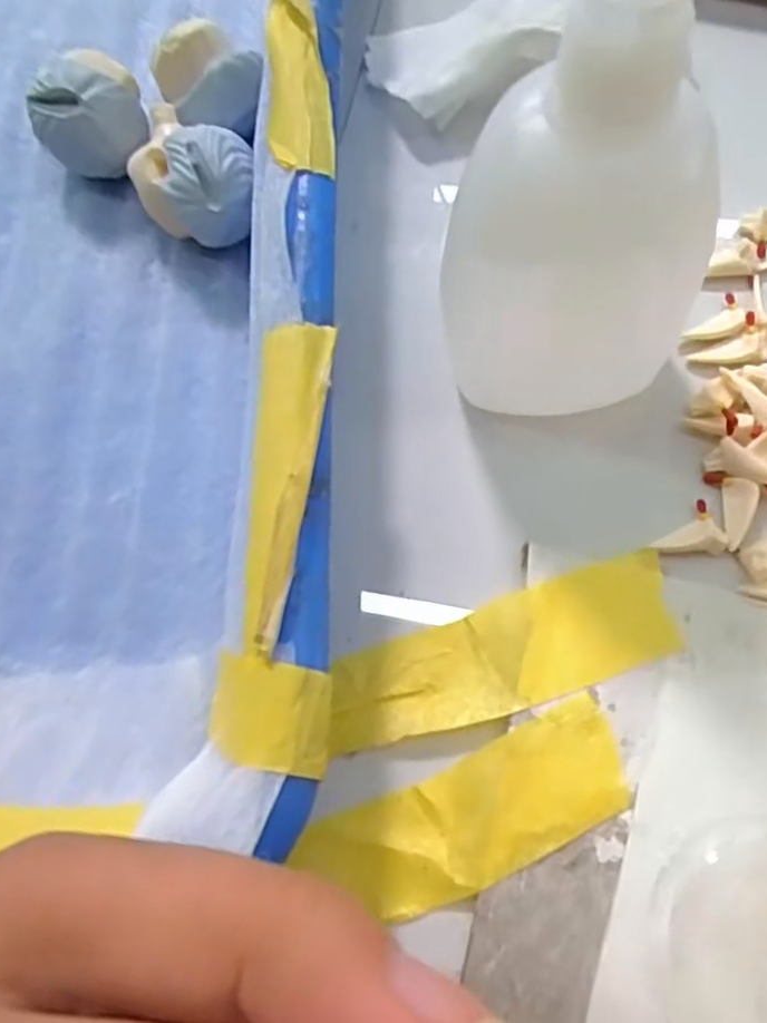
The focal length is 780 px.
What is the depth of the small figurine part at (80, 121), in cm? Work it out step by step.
Endpoints: (88, 48), (88, 178)
Actual span ~ 2.8 cm
Span in pixels = 178 - 48 = 130 px
Distance from the camera = focal length * actual span / span in pixels = 780 * 2.8 / 130 = 16.8 cm
